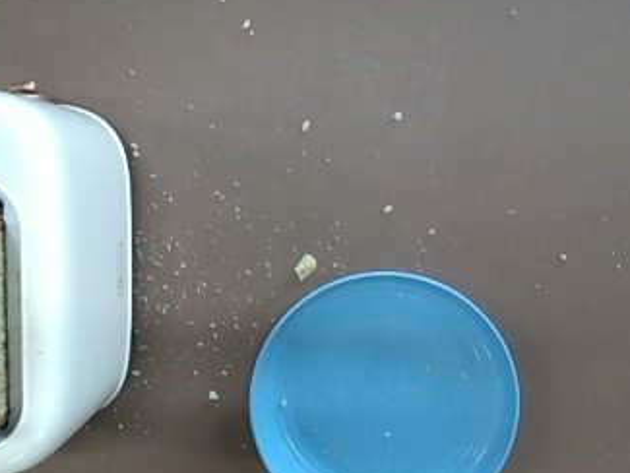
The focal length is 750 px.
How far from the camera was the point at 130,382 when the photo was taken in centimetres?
57.2

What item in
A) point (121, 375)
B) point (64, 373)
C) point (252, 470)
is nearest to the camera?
point (64, 373)

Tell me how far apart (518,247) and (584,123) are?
103mm

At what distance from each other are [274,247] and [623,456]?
0.311m

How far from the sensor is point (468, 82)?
55.5 cm

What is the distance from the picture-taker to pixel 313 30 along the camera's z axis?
0.552 metres

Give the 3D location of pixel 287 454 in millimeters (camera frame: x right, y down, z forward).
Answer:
(-21, 165, 565)

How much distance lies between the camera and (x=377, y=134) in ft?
1.832

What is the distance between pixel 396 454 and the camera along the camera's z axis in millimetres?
571

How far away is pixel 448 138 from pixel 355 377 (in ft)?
0.626

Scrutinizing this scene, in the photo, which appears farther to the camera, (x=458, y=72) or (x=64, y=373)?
(x=458, y=72)

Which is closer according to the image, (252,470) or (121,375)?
(121,375)

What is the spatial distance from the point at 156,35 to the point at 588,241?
35.5 cm

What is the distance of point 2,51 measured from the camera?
0.552 m

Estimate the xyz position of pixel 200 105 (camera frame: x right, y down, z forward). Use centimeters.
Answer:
(-8.5, -9.7, 55.6)

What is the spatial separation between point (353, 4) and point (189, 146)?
159 millimetres

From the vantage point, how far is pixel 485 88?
556 millimetres

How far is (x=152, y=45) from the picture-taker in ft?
1.813

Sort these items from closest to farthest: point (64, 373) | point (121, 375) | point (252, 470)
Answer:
point (64, 373) < point (121, 375) < point (252, 470)

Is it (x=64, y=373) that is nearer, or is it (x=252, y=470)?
(x=64, y=373)

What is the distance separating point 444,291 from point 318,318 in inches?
3.69

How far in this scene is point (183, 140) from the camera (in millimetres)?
558

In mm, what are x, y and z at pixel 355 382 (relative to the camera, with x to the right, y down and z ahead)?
(30, 110, 567)
